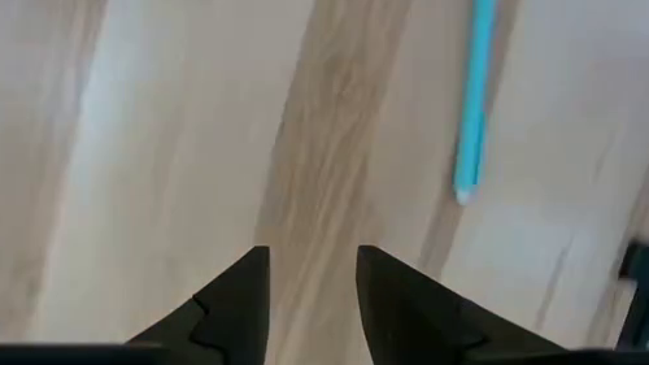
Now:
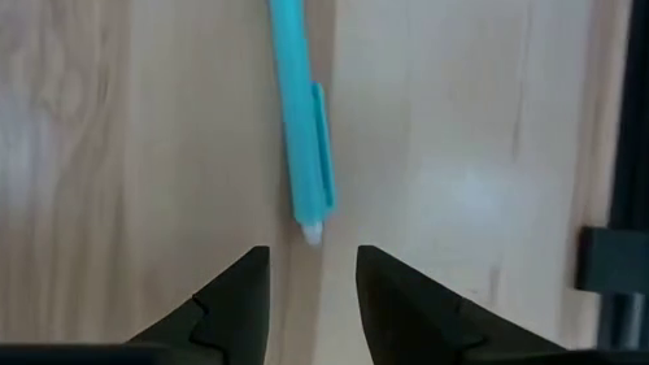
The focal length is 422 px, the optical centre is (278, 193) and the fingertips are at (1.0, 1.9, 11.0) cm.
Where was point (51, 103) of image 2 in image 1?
[346, 98]
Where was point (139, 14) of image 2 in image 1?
[398, 62]
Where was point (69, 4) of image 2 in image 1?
[366, 52]
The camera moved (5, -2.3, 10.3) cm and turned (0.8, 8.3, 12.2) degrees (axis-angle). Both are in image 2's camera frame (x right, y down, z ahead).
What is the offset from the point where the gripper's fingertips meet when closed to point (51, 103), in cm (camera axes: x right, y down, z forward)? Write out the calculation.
In image 1: (346, 98)
Lens distortion: small
With the camera's turn undone = (346, 98) rotated by (-0.8, -8.3, -12.2) degrees = (264, 99)
Disparity in x = 264 - 51 = 213 px
Pixels from centre = 264 - 278 = -14 px
Depth = (focal length · move right - pixels from centre · move ahead) / disparity = (422 · 5 - (-14) · 10.3) / 213 = (2110 - (-144.2)) / 213 = 2254.2 / 213 = 10.6 cm
Right of the camera = (x - centre x) · depth / focal length = (51 - 278) · 10.6 / 422 = -5.7 cm
Down from the camera = (y - centre y) · depth / focal length = (103 - 193) · 10.6 / 422 = -2.3 cm
From the fingertips = (right, down, depth) - fingertips = (-5.7, -2.3, 10.6) - (1.0, 1.9, 11.0) = (-6.7, -4.2, -0.4) cm
Between the fingers? no
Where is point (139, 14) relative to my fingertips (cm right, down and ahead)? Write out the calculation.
In image 1: (398, 62)
Lens distortion: small
With the camera's turn undone = (398, 62) rotated by (-0.8, -8.3, -12.2) degrees = (306, 56)
Disparity in x = 306 - 139 = 167 px
Pixels from centre = 306 - 278 = 28 px
Depth = (focal length · move right - pixels from centre · move ahead) / disparity = (422 · 5 - 28 · 10.3) / 167 = (2110 - 288.4) / 167 = 1821.6 / 167 = 10.9 cm
Right of the camera = (x - centre x) · depth / focal length = (139 - 278) · 10.9 / 422 = -3.6 cm
Down from the camera = (y - centre y) · depth / focal length = (14 - 193) · 10.9 / 422 = -4.6 cm
From the fingertips = (right, down, depth) - fingertips = (-3.6, -4.6, 10.9) - (1.0, 1.9, 11.0) = (-4.6, -6.5, -0.1) cm
Between the fingers? no
